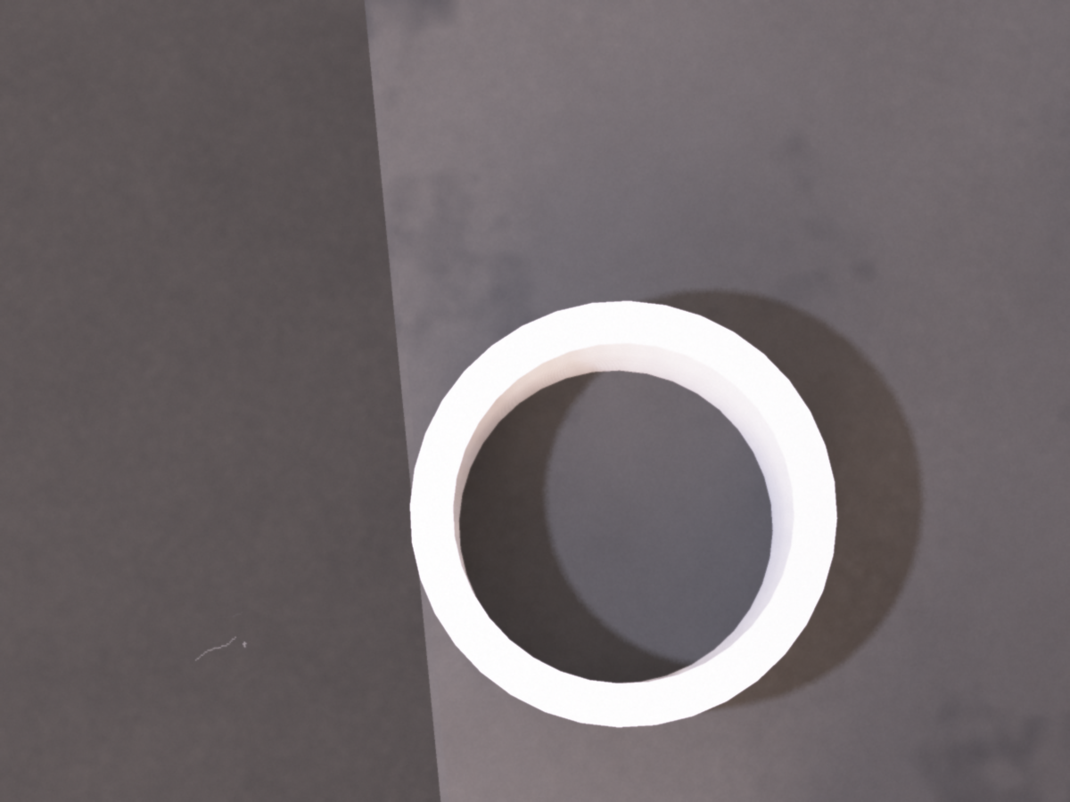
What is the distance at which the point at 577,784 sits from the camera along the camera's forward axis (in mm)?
567

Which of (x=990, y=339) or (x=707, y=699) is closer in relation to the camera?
(x=707, y=699)

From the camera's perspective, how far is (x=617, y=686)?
0.522 m

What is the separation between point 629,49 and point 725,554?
12.7cm

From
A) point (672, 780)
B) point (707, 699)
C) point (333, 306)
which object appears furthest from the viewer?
point (333, 306)

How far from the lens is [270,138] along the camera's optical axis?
1.220 metres

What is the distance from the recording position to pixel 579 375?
0.578 meters

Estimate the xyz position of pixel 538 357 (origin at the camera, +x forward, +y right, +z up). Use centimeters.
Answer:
(53.0, 0.1, 1.0)

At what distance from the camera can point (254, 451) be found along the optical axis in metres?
1.201

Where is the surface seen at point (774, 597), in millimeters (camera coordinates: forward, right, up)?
(524, 53, -43)

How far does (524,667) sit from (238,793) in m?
0.688

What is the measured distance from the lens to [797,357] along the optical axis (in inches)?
22.80

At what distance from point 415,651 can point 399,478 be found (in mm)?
88

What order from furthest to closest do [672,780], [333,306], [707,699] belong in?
1. [333,306]
2. [672,780]
3. [707,699]

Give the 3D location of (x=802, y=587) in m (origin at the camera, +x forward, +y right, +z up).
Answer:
(0.525, 0.059, -0.041)

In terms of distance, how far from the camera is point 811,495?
527mm

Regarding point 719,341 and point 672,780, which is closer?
point 719,341

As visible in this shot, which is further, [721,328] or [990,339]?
[990,339]

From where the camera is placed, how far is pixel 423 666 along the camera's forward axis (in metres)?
1.188

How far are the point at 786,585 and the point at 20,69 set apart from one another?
0.798m

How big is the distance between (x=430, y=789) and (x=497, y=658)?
2.211 ft

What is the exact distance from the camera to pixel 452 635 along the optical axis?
0.523 metres
